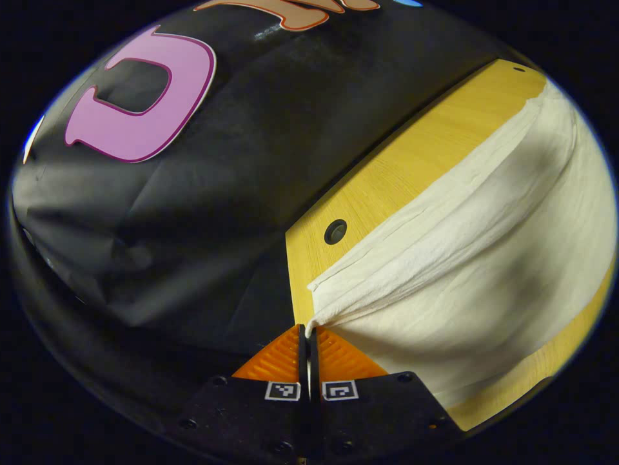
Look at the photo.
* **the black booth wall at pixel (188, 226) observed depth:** 0.338 meters
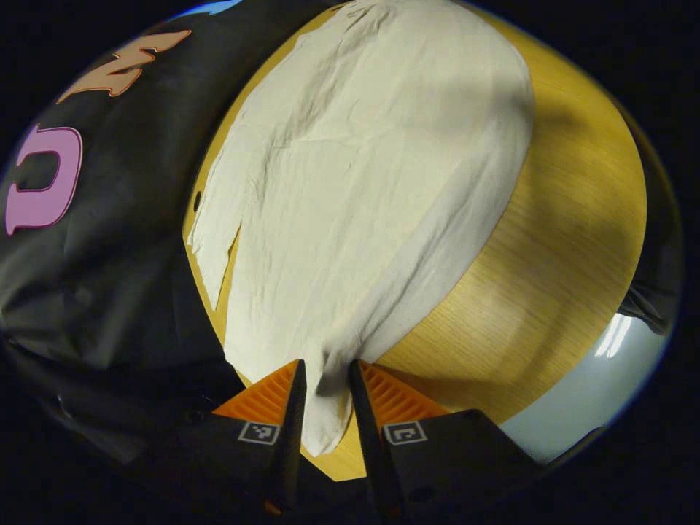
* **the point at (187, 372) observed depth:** 0.523 meters
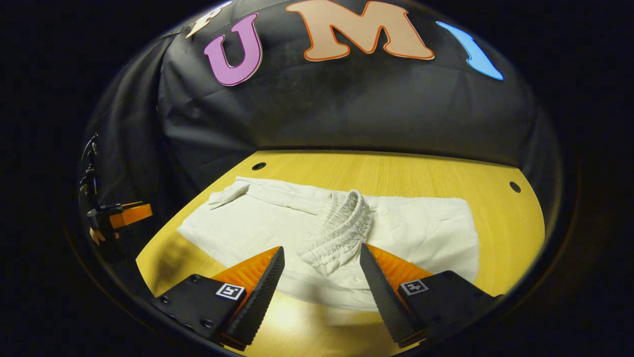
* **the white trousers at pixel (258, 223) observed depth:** 0.311 meters
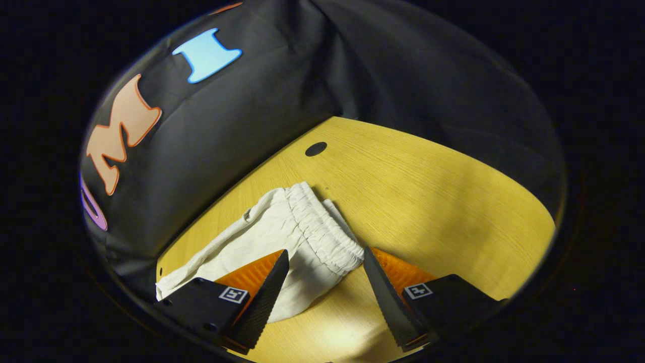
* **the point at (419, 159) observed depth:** 0.205 meters
